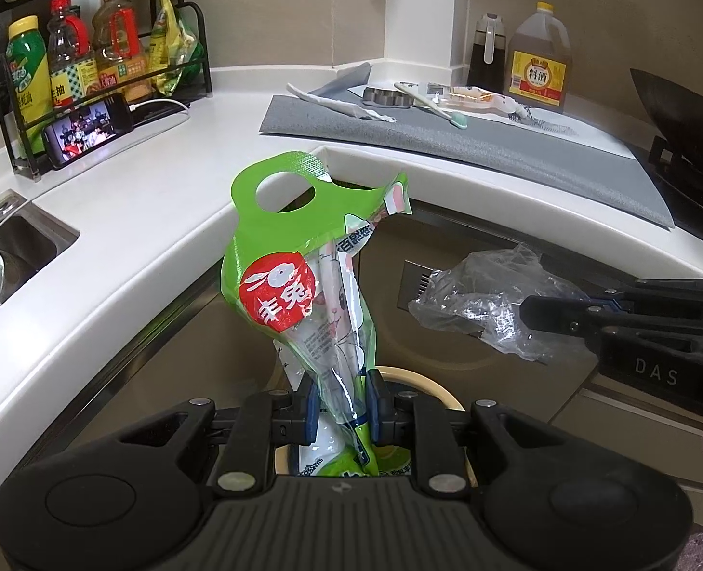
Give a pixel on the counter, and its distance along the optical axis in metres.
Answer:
(161,238), 0.245 metres

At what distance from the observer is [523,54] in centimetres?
57.1

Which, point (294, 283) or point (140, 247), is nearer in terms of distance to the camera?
point (294, 283)

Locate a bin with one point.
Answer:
[431,388]

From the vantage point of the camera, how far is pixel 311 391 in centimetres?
11.4

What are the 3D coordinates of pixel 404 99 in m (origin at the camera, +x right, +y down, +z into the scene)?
(0.084, -0.295, 0.513)

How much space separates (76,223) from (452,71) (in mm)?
729

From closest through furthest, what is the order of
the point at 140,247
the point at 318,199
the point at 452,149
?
the point at 318,199
the point at 140,247
the point at 452,149

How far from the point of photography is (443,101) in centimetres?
51.0

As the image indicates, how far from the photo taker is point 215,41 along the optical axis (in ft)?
1.913

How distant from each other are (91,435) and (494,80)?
88.1 centimetres

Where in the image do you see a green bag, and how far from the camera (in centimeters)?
[302, 268], 15.9 centimeters

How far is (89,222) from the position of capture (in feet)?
0.887

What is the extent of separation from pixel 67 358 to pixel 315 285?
167 mm

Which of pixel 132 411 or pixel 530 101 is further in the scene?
pixel 530 101

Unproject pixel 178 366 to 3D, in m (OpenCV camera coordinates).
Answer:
(-0.153, 0.072, 0.287)

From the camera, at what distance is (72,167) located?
39.6 cm

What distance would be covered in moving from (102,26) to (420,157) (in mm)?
597

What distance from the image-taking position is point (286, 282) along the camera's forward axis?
15.6 centimetres

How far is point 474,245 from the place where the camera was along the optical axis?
0.385 meters
